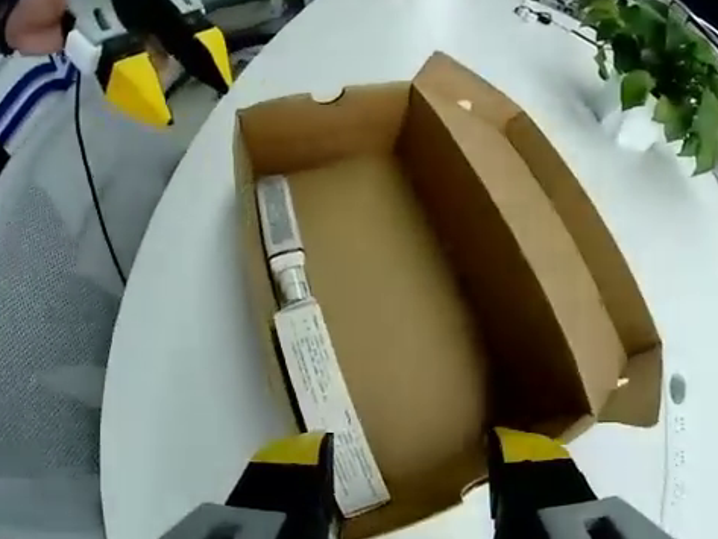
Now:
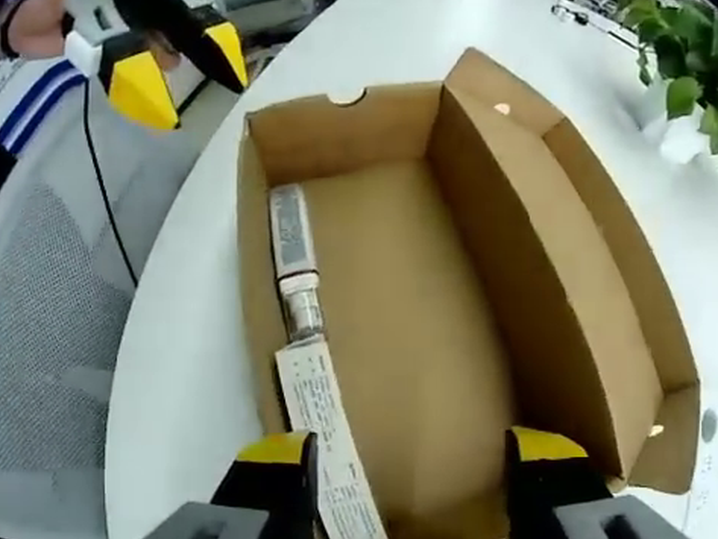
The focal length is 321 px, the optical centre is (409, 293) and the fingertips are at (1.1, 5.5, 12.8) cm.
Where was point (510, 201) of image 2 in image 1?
[475, 187]
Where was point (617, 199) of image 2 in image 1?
[573, 185]
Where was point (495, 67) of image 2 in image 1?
[459, 68]
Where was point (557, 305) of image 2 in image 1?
[523, 278]
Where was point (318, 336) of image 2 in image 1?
[310, 299]
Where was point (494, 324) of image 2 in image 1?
[465, 294]
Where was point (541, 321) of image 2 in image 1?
[507, 287]
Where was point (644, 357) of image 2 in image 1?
[605, 320]
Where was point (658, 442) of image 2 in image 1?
[624, 390]
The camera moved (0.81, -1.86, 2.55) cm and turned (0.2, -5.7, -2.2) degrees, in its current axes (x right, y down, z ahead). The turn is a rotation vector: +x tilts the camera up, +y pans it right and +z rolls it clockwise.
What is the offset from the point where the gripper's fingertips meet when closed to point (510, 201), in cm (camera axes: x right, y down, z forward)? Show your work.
In image 1: (475, 187)
Lens distortion: too large to triangulate
Depth by eye ≈ 17.8 cm
Right of the camera ≈ 6.0 cm
Down from the camera ≈ -5.5 cm
From the fingertips = (right, down, depth) - fingertips = (6.0, -5.5, 17.8) - (1.1, 5.5, 12.8) = (4.9, -11.0, 5.0) cm
If I closed now, would that point be between the fingertips? no
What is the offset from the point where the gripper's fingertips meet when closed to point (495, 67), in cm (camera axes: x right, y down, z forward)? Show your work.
In image 1: (459, 68)
Lens distortion: too large to triangulate
Depth by eye ≈ 20.8 cm
Right of the camera ≈ 7.1 cm
Down from the camera ≈ -18.6 cm
From the fingertips = (right, down, depth) - fingertips = (7.1, -18.6, 20.8) - (1.1, 5.5, 12.8) = (6.0, -24.1, 8.0) cm
If I closed now, would that point be between the fingertips? no
